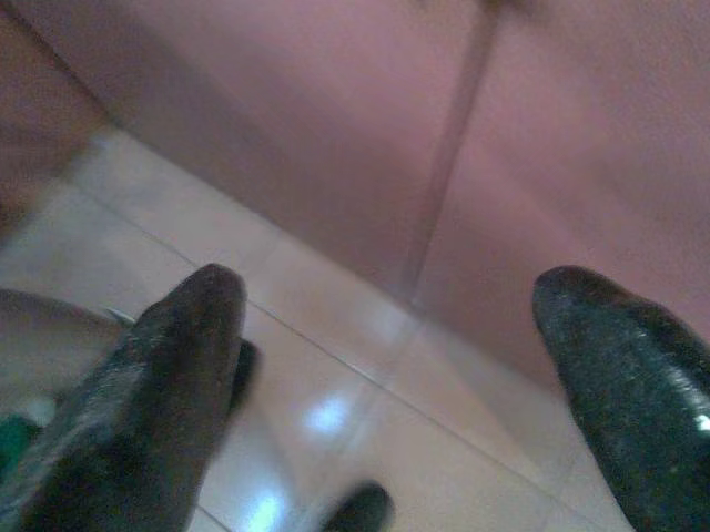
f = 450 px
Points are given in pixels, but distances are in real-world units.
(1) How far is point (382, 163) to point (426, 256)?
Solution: about 150 millimeters
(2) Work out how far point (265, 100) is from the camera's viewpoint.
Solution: about 376 millimeters
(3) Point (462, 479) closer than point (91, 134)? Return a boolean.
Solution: true
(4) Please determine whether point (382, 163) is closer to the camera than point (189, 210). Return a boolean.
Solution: true
